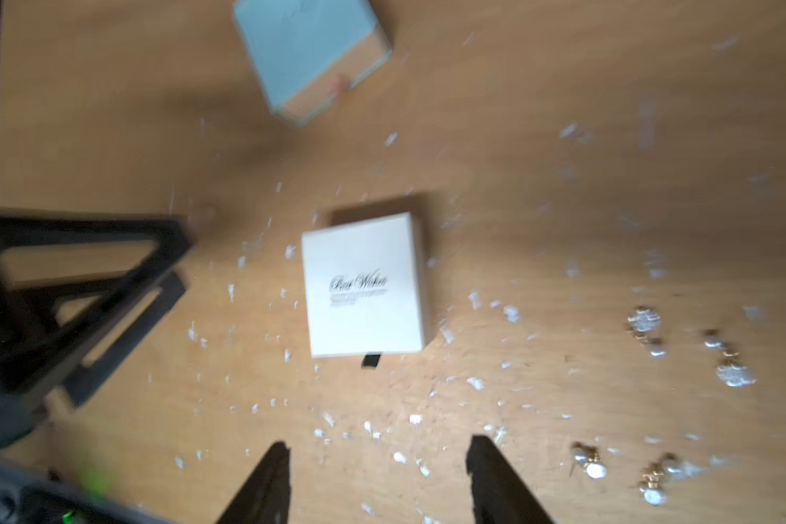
In the left-right direction, how far is the white box located at 363,264 from the fingers? Answer: Left by 0.008 meters
Given the gripper's current pointing direction, how far ahead of the fingertips is the pale jewelry box located at 317,44? Answer: 0.229 meters
what correction lines the end effector up with the pale jewelry box located at 317,44? horizontal and vertical Answer: Left by 0.042 meters and up by 0.099 meters
Estimate depth: the white box located at 363,264. Answer: 0.233 meters
